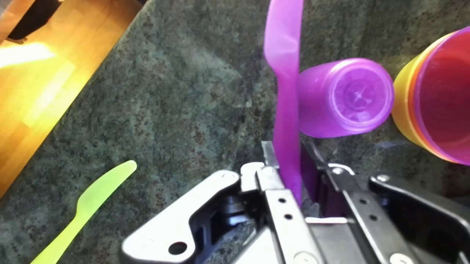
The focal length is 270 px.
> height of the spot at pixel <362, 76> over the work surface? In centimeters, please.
8.4
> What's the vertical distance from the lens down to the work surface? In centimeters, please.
28.3
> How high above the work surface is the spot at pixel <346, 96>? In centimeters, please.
8.3
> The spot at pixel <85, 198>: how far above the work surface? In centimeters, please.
0.0
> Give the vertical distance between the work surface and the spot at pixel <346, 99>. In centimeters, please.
8.3
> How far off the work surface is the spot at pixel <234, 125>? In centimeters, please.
0.0
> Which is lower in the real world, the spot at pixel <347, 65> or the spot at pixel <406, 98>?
spot at pixel <406, 98>
